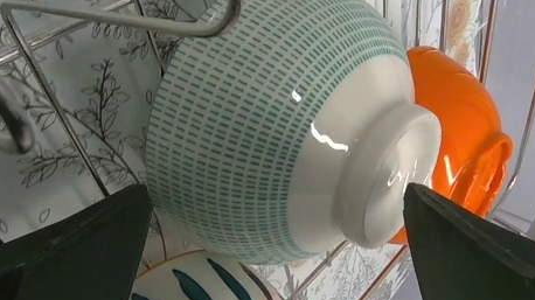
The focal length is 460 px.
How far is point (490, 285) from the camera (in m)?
0.087
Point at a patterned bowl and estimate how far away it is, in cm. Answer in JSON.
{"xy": [290, 140], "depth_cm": 12.6}
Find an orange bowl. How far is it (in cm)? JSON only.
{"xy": [477, 150], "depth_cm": 22.0}
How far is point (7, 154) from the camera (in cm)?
13.9
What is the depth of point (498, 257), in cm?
8.5
